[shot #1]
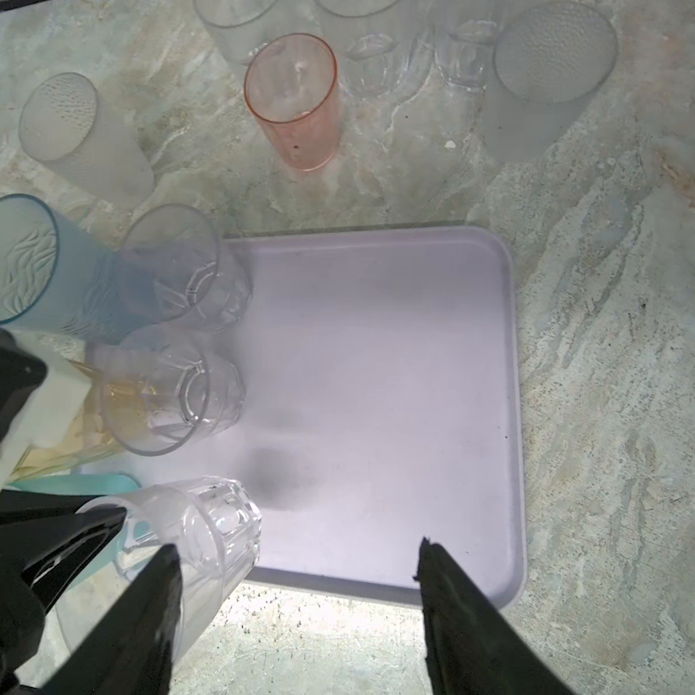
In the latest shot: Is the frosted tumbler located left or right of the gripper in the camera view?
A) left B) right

A

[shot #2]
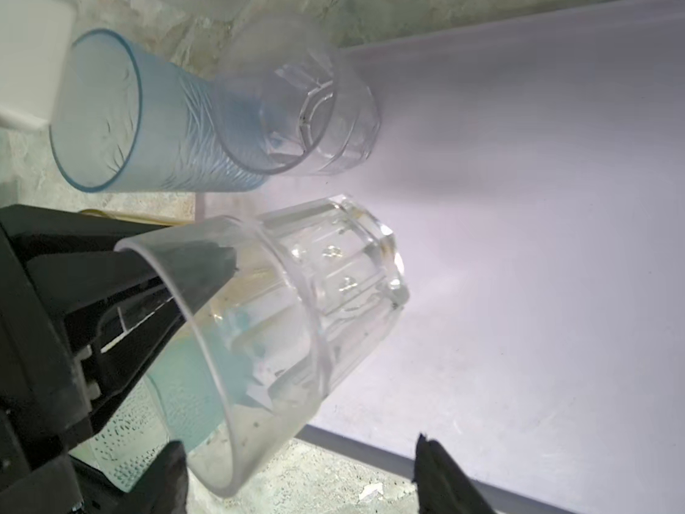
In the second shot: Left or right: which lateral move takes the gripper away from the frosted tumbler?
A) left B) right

B

